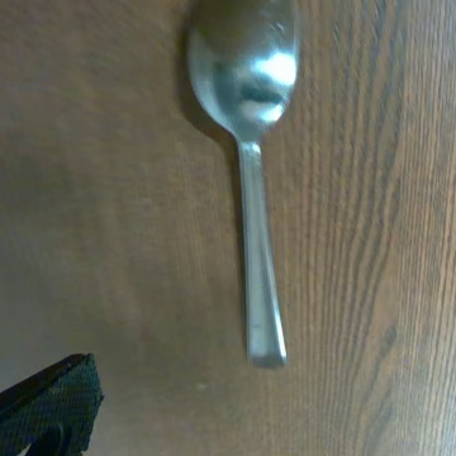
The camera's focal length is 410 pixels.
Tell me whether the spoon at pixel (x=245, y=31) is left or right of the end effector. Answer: Left.
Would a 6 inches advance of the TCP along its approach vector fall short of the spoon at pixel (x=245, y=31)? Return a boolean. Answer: False
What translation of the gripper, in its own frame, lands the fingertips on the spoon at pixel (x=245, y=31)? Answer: Left 0.7 inches, up 2.9 inches, forward 4.1 inches.
